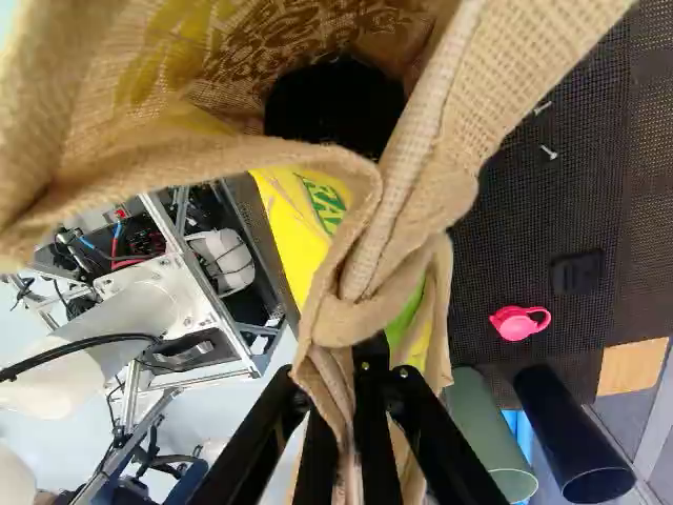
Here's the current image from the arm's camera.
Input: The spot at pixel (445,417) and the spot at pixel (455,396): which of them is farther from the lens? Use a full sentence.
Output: Of the spot at pixel (445,417) and the spot at pixel (455,396), the camera is farther from the spot at pixel (455,396).
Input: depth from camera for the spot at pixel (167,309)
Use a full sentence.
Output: The distance between the lens and the spot at pixel (167,309) is 529 mm.
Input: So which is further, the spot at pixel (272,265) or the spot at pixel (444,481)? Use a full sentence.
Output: As for the spot at pixel (272,265) and the spot at pixel (444,481), the farther away is the spot at pixel (272,265).
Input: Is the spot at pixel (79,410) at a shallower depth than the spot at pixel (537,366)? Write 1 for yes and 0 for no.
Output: 0
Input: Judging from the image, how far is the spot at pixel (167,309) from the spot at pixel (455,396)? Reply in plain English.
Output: Straight-line distance, the spot at pixel (167,309) to the spot at pixel (455,396): 586 mm.
